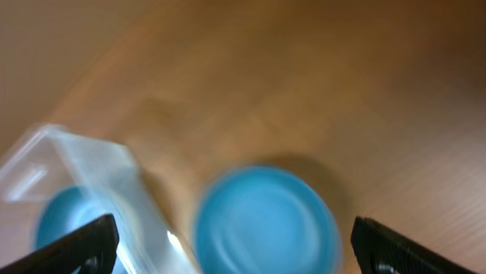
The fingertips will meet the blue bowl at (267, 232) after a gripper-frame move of 0.04 m to the right, 0.22 m down and 0.21 m forward.
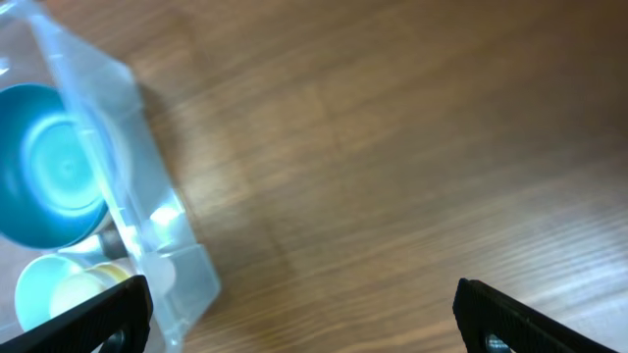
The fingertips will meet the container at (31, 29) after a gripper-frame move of 0.30 m to the left, 0.07 m up and 0.29 m forward.
